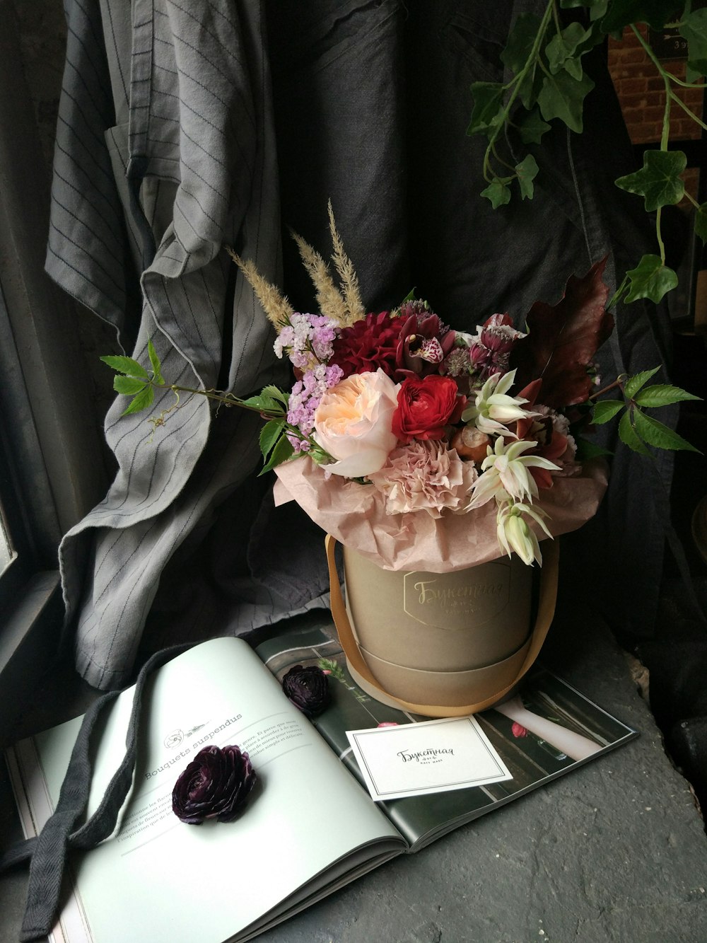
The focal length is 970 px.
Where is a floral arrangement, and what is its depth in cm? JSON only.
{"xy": [437, 413], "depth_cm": 56.2}
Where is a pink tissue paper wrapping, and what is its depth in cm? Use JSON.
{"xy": [421, 528], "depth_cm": 59.7}
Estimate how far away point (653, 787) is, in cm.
62.4
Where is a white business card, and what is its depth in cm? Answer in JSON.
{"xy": [425, 758], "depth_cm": 64.1}
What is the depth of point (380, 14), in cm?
65.5
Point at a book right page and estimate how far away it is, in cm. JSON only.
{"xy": [508, 728], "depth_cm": 66.7}
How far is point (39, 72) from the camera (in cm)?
75.8
